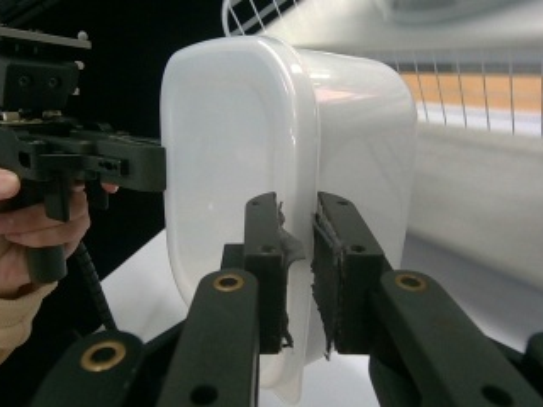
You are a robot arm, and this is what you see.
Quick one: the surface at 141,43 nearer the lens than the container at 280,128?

no

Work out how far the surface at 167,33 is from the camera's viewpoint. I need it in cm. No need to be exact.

110 cm

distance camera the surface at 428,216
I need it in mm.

361 mm

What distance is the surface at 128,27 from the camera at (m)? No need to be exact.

1.02 m

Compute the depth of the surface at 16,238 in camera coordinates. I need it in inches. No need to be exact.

9 in

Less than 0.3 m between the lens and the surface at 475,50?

yes

